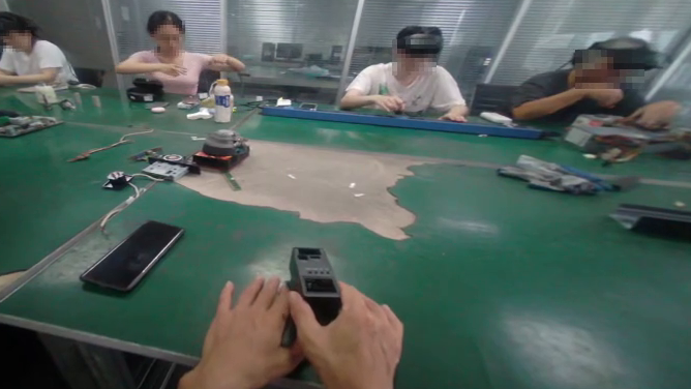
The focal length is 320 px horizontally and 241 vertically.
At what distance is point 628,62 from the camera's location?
1.951 metres

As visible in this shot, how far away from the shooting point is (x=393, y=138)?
173.2 cm

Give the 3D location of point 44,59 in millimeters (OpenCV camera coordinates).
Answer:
(-2071, -1253, 1683)

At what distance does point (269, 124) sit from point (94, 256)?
3.566 ft

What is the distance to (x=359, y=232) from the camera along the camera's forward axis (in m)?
0.624

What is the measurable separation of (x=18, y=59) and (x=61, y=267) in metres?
2.982

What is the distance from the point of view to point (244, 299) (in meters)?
0.394

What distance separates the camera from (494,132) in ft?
5.270

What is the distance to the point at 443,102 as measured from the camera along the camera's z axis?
6.376ft

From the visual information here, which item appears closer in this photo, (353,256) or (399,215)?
(353,256)

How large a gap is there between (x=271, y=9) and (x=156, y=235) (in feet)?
27.565

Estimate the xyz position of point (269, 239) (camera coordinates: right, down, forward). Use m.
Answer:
(-0.128, 0.101, 0.541)

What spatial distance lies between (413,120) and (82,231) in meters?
1.402

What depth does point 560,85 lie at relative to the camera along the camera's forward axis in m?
2.092

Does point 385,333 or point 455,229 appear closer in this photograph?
point 385,333

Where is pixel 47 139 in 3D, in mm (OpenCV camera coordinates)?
(-950, -227, 810)

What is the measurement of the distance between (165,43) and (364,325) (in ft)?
6.771

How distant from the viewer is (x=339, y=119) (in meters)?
1.488

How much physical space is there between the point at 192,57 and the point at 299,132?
1023 mm

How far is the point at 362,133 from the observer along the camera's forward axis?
5.714 ft

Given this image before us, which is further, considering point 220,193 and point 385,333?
point 220,193
